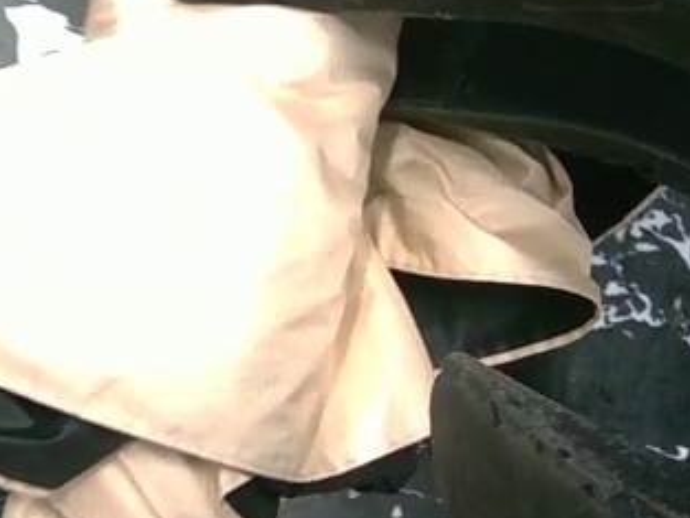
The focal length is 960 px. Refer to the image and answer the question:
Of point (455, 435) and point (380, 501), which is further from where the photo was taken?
point (380, 501)

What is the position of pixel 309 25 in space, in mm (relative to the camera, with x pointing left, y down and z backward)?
(6, -39, -160)

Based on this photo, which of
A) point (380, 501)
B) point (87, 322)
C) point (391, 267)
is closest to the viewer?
point (87, 322)

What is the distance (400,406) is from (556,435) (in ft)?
0.225

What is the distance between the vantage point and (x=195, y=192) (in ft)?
0.476

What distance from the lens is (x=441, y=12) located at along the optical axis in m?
0.152

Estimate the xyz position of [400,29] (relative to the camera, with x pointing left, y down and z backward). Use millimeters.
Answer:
(-9, -42, -181)

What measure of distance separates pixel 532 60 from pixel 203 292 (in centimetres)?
7.9

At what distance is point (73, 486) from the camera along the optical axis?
0.147 meters

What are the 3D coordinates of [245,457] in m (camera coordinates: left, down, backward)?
(0.016, 0.031, -0.147)

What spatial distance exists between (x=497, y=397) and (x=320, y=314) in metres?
0.039

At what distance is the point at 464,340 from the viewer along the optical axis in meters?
0.204

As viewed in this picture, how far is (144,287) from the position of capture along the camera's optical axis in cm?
13.9

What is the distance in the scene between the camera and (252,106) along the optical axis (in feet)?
0.498

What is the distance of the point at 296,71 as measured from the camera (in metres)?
0.157

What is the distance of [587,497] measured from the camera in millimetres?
99

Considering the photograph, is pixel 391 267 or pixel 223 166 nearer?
pixel 223 166

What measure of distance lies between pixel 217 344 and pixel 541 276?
74mm

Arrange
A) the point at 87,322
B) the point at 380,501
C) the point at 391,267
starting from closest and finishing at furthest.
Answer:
the point at 87,322, the point at 391,267, the point at 380,501

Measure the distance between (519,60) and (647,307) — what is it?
9.6 cm

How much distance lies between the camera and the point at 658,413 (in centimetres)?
25.2

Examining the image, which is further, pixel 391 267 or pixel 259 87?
pixel 391 267

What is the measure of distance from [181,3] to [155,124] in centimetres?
3.0
